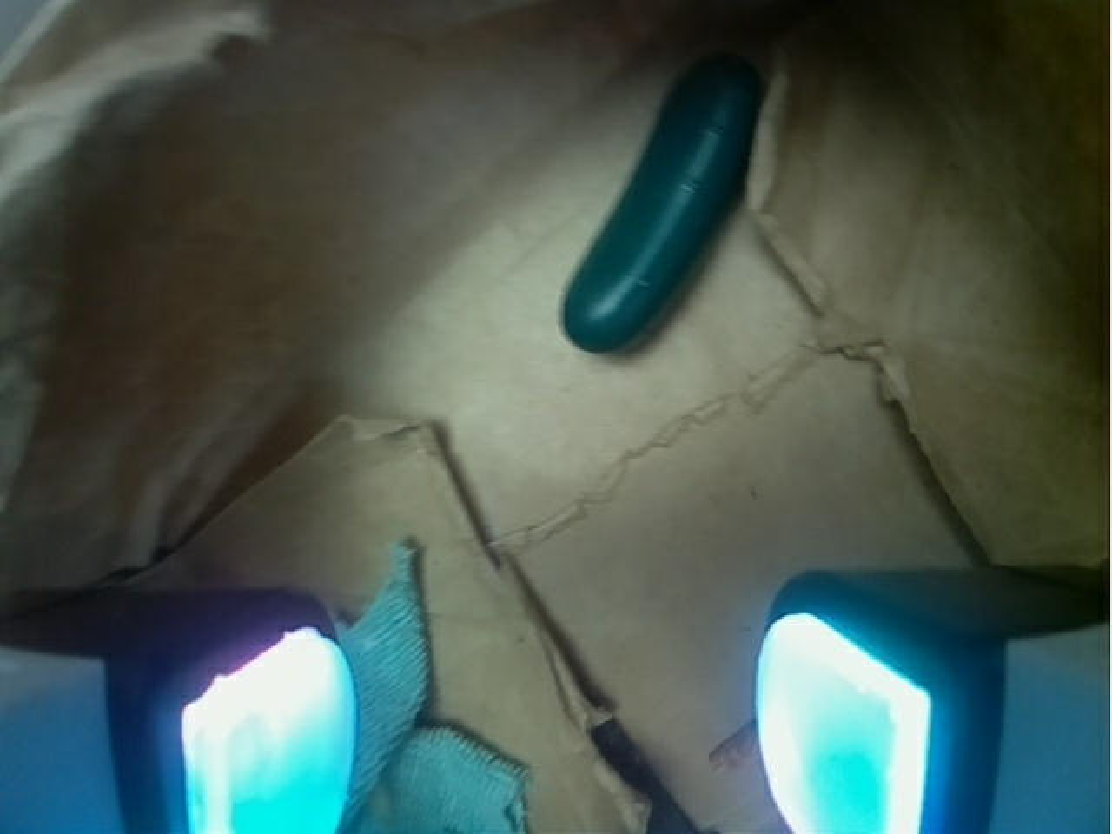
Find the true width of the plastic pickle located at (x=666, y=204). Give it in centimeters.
Close to 2.3 centimeters.
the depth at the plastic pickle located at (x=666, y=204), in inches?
I'd say 4.9 inches.
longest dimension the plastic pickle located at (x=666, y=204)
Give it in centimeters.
It comes to about 7.2 centimeters.
